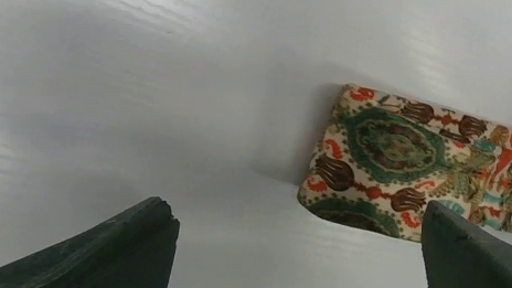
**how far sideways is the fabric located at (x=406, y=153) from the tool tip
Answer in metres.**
right: 0.042 metres

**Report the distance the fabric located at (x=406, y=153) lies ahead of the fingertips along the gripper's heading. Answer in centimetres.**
around 3.7 centimetres

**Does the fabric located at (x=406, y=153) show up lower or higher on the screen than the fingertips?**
higher

